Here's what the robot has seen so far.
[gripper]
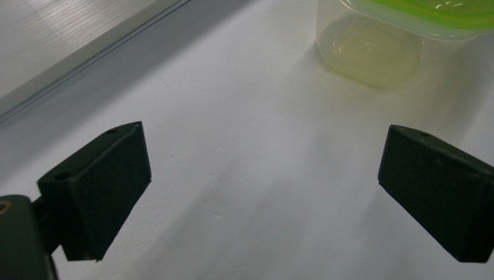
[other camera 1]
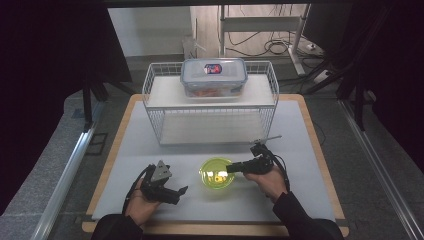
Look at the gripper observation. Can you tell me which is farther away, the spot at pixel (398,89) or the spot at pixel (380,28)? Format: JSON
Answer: {"value": "spot at pixel (380,28)"}
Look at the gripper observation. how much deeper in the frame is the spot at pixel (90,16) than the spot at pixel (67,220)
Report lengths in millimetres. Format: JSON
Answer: {"value_mm": 125}
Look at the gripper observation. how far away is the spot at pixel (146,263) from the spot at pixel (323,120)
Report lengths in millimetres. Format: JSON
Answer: {"value_mm": 121}
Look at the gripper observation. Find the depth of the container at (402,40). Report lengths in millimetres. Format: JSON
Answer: {"value_mm": 183}
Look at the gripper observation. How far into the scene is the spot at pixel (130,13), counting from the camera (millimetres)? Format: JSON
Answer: {"value_mm": 185}
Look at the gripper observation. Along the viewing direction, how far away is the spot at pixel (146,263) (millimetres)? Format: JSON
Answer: {"value_mm": 118}
